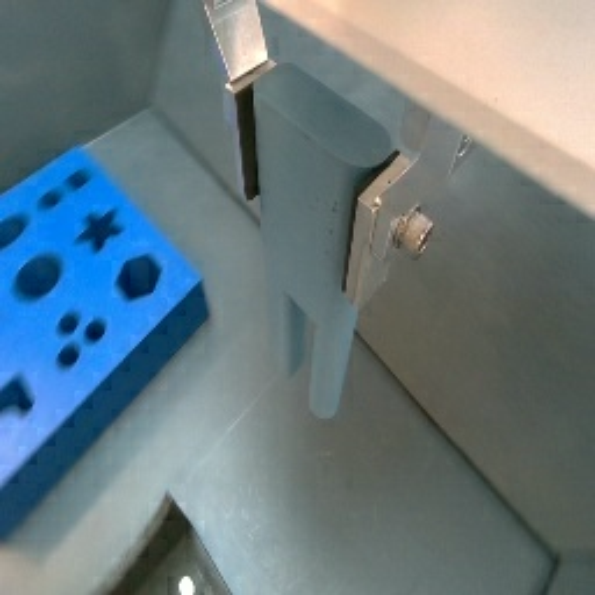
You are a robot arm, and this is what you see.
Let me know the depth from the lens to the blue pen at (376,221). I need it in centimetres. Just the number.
not found
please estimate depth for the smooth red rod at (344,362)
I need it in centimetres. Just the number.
not found
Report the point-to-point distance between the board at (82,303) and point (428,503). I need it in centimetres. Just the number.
34.3
